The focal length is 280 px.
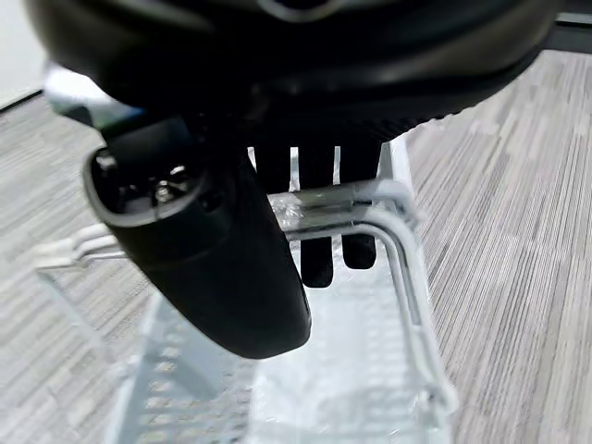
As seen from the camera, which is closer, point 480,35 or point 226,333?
point 480,35

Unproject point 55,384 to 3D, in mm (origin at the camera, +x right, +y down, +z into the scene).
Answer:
(-607, 385, 695)

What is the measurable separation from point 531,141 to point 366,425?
1.140 meters

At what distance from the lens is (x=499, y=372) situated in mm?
558

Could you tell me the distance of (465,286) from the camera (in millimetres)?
678

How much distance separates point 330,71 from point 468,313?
29.02 inches

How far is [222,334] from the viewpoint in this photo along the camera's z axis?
2.94 inches

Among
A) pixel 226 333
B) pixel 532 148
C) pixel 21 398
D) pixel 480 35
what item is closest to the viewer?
pixel 480 35

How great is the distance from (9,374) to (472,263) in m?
1.256

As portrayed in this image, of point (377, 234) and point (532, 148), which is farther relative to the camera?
point (532, 148)

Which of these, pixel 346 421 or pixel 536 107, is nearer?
pixel 346 421

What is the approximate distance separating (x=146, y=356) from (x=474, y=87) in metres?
0.270

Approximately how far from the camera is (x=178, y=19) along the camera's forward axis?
4.2cm

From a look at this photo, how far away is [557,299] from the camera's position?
62.5cm

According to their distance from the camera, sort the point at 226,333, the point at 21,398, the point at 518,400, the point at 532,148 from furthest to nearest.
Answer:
1. the point at 532,148
2. the point at 21,398
3. the point at 518,400
4. the point at 226,333

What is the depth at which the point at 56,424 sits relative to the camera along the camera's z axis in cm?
63.1

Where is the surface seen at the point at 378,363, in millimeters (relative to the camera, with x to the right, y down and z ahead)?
(98, 156, 330)

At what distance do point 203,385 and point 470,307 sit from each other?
62.0 centimetres

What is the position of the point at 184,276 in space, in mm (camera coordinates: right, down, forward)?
(-24, 10, 60)

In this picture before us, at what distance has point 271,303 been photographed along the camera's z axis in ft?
0.241

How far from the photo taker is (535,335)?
588 mm

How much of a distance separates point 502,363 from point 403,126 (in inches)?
27.59

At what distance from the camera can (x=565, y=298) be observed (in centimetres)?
62.3
